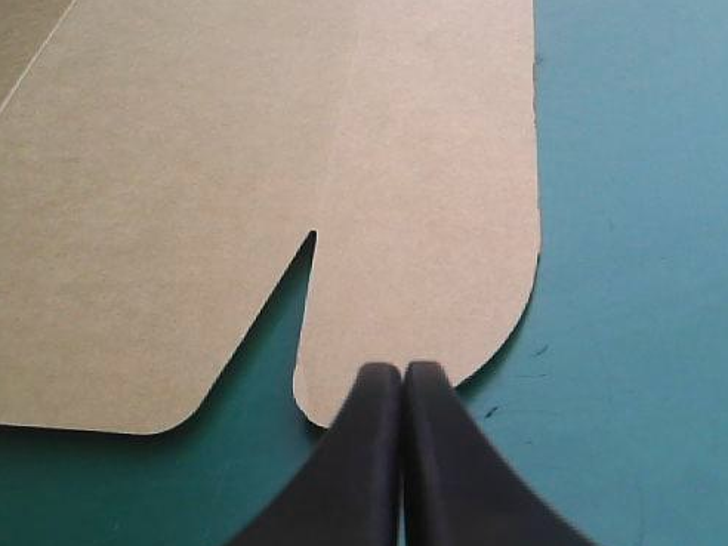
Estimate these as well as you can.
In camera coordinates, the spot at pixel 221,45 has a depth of 41.9 cm.
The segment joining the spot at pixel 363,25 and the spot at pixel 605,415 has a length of 26.3 cm.
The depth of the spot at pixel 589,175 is 33.8 cm.
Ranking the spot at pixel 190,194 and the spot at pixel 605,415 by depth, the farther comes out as the spot at pixel 190,194.
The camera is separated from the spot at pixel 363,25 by 42.1 cm.
